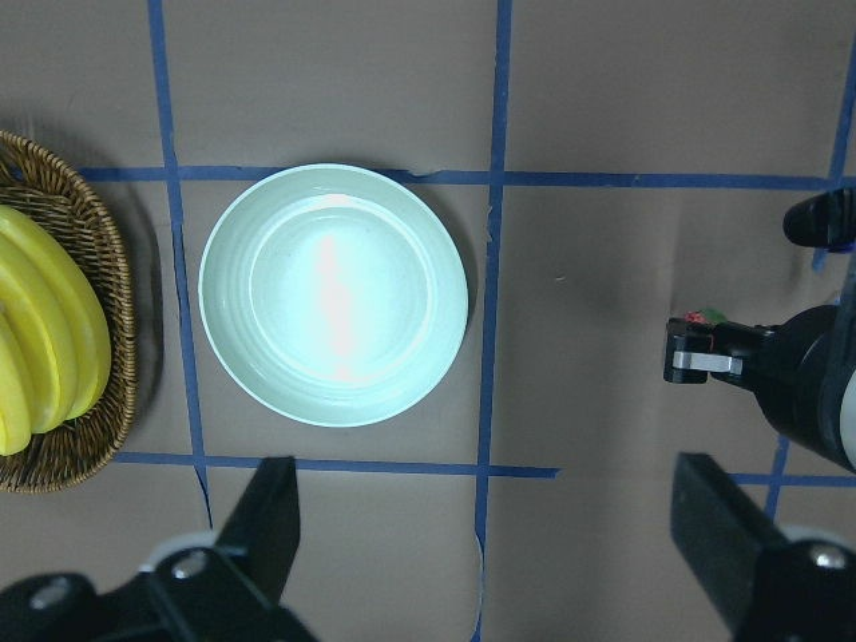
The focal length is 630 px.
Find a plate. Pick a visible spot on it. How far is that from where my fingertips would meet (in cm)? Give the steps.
Where the fingertips would meet: pixel (483, 470), depth: about 15.9 cm
Plate: pixel (335, 281), depth: about 47.0 cm
Forward = object depth - fingertip depth = 47.0 - 15.9 = 31.1 cm
Right of the fingertips: about -9.0 cm
Down from the fingertips: about -6.7 cm
Distance = sqrt(forward^2 + right^2 + down^2) = sqrt(31.1^2 + (-9.0)^2 + (-6.7)^2) = 33.1 cm
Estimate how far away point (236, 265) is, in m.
0.463
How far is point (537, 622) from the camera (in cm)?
55.7
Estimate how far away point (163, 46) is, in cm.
43.4
